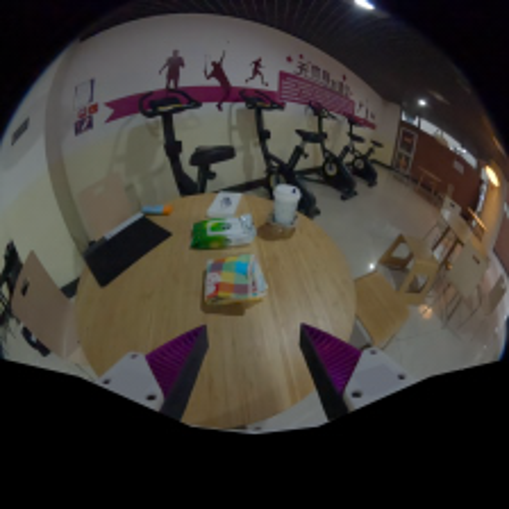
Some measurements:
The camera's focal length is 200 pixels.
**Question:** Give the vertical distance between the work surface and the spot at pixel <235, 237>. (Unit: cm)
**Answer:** 3.4 centimetres

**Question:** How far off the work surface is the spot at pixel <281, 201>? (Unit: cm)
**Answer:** 12.4 centimetres

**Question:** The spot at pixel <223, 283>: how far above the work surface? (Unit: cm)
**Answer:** 4.3 centimetres

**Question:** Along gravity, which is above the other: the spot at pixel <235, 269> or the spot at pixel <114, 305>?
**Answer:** the spot at pixel <235, 269>

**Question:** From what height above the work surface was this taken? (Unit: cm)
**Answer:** 41.1 centimetres

